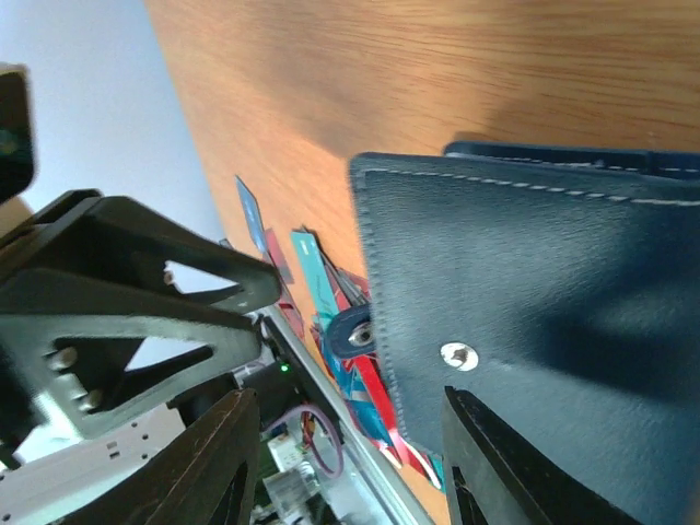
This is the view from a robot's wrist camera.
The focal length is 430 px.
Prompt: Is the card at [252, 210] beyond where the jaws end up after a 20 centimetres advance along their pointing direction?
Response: yes

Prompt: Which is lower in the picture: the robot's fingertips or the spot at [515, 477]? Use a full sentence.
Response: The spot at [515, 477] is lower in the picture.

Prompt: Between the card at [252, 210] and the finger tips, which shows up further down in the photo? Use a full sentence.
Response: In the photo, the finger tips appear further down.

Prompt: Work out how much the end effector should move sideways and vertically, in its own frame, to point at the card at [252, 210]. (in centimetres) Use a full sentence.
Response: To line the gripper up with the card at [252, 210] in its own frame, it should move 9.5 centimetres left and 6.6 centimetres down.

